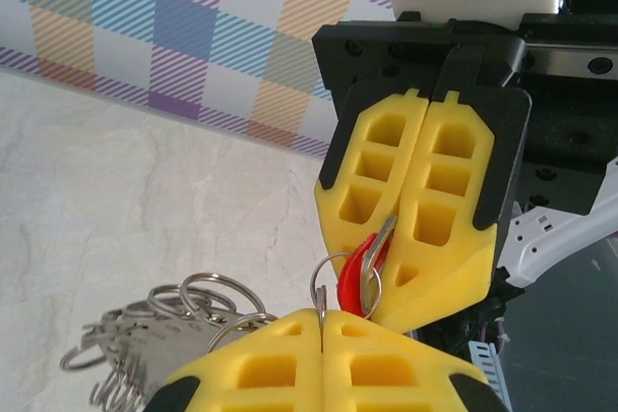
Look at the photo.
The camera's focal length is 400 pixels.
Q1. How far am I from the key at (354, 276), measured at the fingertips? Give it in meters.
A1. About 0.017m.

